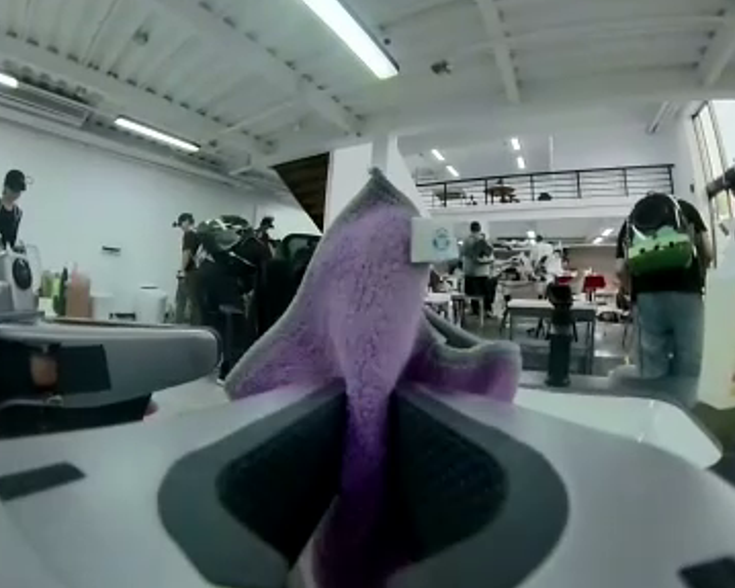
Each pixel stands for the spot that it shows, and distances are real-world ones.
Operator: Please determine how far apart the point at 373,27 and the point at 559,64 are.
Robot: ~172 centimeters
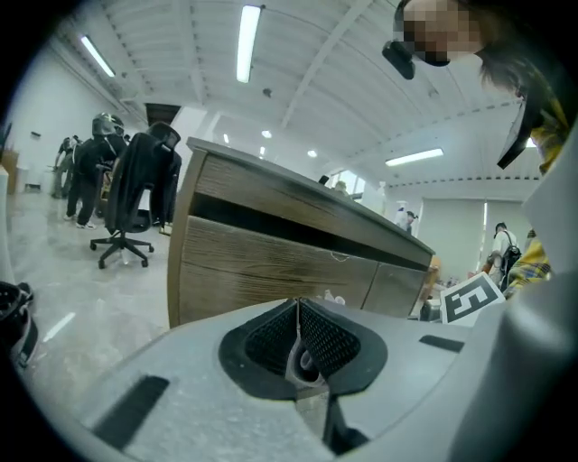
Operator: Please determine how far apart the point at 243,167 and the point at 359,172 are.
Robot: ~404 centimeters
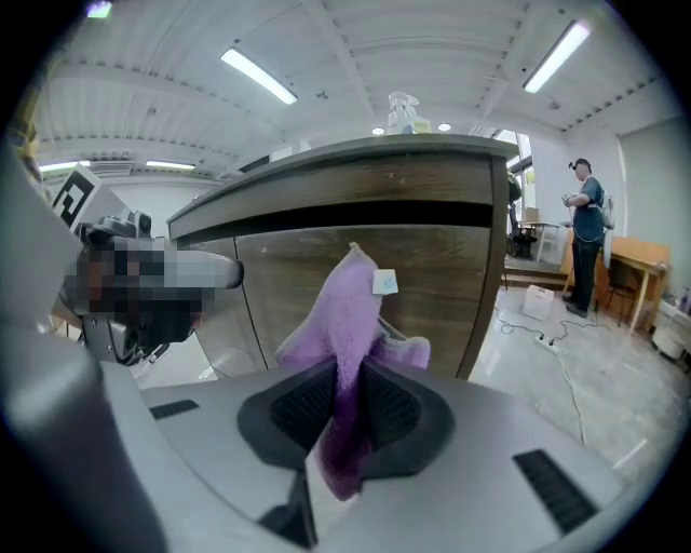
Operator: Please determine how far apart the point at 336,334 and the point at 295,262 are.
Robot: ~15 centimeters
